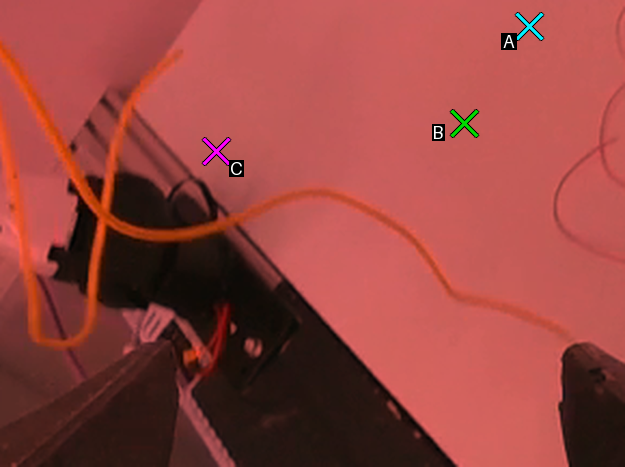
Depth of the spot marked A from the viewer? about 572 millimeters
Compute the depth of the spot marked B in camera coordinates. about 582 millimeters
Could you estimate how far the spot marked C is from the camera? about 751 millimeters
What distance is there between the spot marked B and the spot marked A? about 79 millimeters
